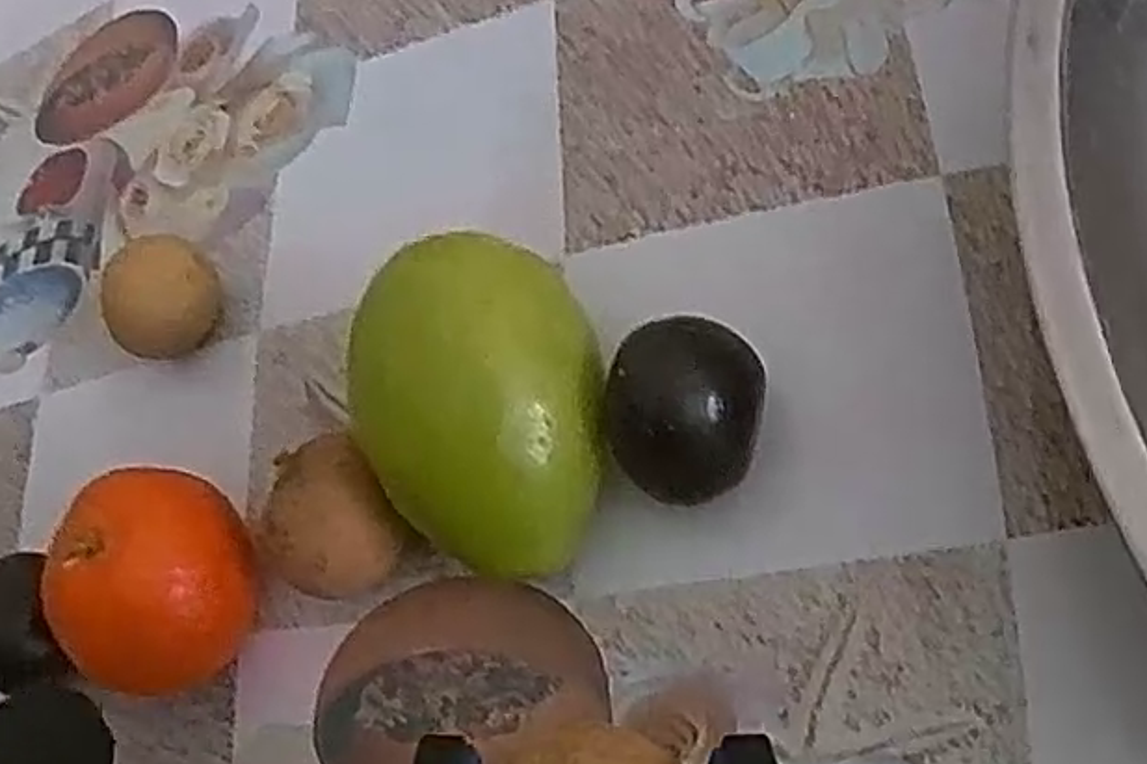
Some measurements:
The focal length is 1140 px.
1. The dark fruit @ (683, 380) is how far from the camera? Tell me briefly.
The range from the camera to the dark fruit @ (683, 380) is 159 millimetres.
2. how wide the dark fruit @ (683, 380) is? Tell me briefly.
The width across the dark fruit @ (683, 380) works out to 22 millimetres.
